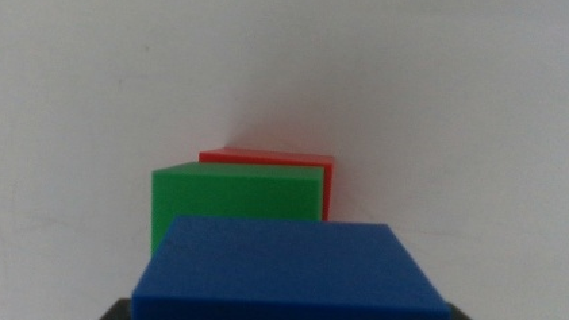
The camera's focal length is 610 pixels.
Operator: Give the 3D distance separating the spot at pixel [200, 12] and the spot at pixel [139, 170]. Round it. Spell it out.
Robot: three inches
Operator: The spot at pixel [99, 281] and the spot at pixel [404, 37]: distance? Round it. Spell it out.
Robot: seven inches
Operator: Judging from the image, how far is the spot at pixel [126, 234] from the spot at pixel [469, 4]? Round it. Spell it out.
Robot: seven inches
